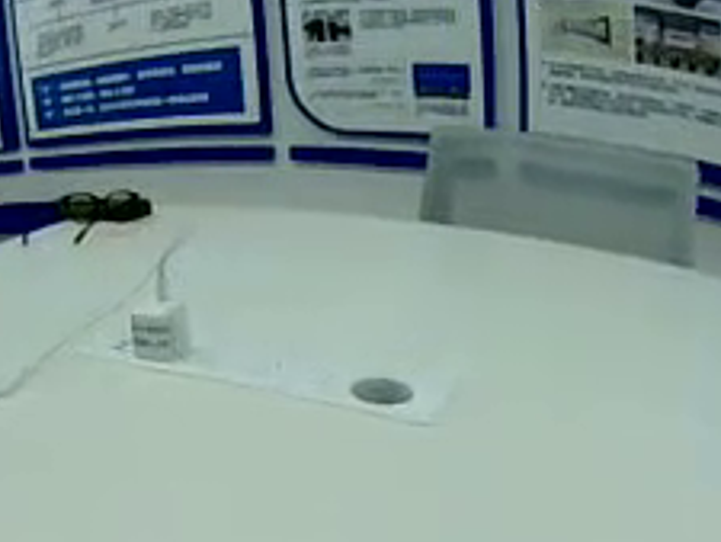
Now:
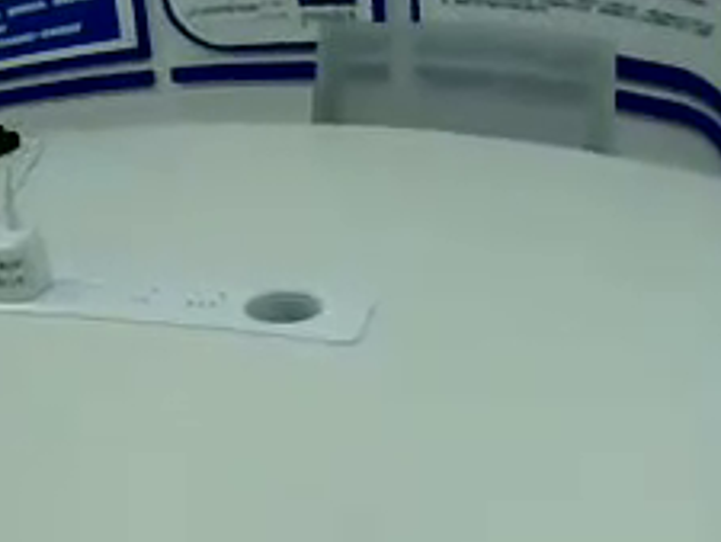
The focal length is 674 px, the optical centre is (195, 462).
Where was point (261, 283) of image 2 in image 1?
[364, 369]
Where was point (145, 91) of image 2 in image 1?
[264, 165]
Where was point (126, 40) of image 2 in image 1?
[249, 114]
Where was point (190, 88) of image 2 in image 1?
[307, 166]
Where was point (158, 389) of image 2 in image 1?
[277, 446]
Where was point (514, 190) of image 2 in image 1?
[591, 301]
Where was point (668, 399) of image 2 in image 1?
[686, 490]
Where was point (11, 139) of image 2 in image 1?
[143, 206]
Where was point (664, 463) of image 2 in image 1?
[671, 539]
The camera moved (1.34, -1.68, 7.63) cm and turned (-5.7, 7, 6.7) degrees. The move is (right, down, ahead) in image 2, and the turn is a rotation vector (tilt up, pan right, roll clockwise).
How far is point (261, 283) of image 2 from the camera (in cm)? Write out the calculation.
Match in image 1: (364, 369)
Lens distortion: small
Corrected for the turn = (364, 369) rotated by (5.7, -7, -6.7) degrees = (265, 288)
Shift in y = 288 − 283 = 5 px, too small to triangulate
Estimated depth ≈ 38.9 cm
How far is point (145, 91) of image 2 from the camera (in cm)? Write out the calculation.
Match in image 1: (264, 165)
Lens distortion: too large to triangulate
Estimated depth ≈ 202.3 cm
